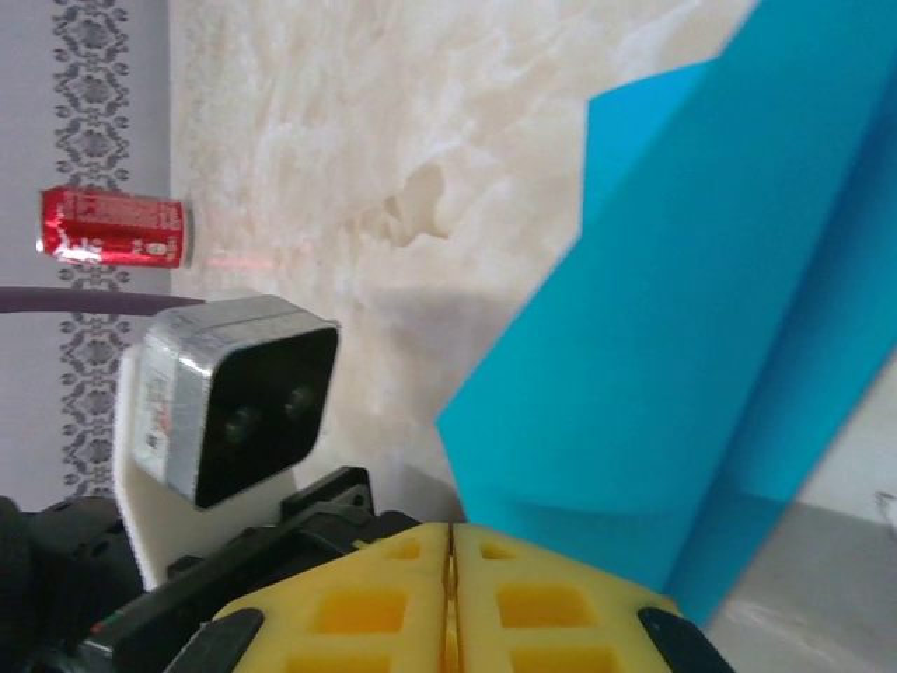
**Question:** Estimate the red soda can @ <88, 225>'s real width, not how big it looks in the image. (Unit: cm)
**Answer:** 6.2

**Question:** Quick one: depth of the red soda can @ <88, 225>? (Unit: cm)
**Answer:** 45.6

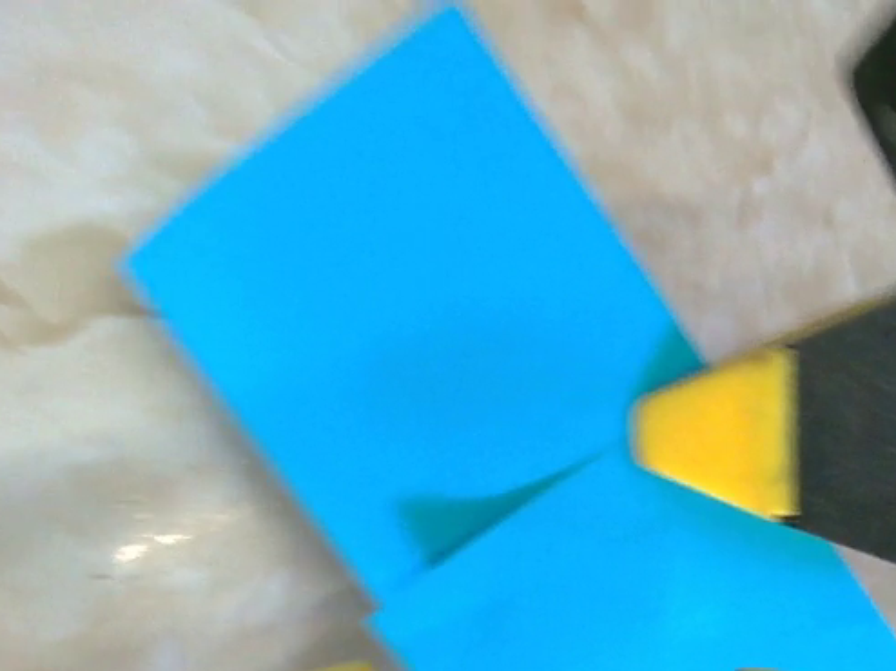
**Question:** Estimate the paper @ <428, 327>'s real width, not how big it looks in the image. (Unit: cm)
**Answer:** 9.5

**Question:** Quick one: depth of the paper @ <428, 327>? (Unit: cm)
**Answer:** 16.2

